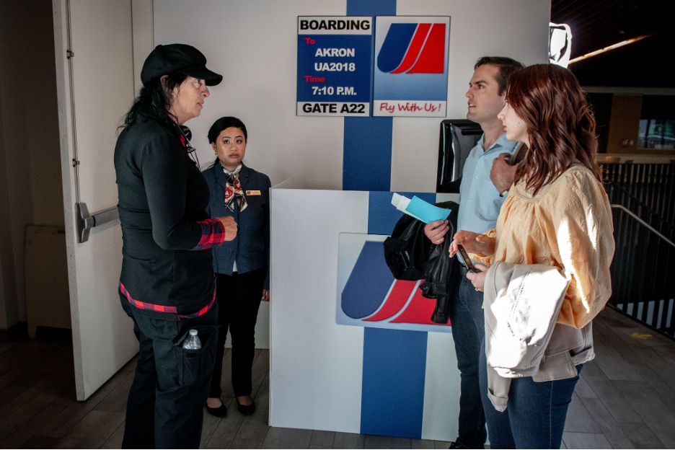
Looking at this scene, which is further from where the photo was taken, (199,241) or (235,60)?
(235,60)

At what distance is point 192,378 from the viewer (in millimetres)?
1817

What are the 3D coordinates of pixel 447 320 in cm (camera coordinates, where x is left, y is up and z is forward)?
(-47, -41, 227)

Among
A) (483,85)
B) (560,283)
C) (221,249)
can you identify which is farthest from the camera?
(221,249)

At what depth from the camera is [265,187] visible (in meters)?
2.81

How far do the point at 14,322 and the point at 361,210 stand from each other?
2.78 m

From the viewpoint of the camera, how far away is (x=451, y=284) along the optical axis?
7.22ft

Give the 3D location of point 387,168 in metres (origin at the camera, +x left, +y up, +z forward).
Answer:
(-0.34, 0.38, 3.55)

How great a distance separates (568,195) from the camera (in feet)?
4.20

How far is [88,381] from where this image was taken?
114 inches

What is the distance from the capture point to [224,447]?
8.13 ft

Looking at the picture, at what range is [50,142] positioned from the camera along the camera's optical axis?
364cm

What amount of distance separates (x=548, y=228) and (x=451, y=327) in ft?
3.66

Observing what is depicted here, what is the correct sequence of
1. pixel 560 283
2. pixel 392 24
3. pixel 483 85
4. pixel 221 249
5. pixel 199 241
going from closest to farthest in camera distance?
pixel 560 283, pixel 199 241, pixel 483 85, pixel 221 249, pixel 392 24

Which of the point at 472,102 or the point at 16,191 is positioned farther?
the point at 16,191

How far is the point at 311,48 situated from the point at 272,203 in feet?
4.68

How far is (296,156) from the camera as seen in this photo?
3.60 meters

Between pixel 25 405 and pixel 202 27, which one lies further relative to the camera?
pixel 202 27

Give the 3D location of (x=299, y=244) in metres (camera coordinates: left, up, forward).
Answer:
(0.18, -0.09, 2.50)

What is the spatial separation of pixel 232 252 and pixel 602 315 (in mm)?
3720

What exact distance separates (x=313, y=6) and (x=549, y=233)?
8.61 feet

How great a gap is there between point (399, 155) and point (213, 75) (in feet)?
6.29

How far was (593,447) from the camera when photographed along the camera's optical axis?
102 inches
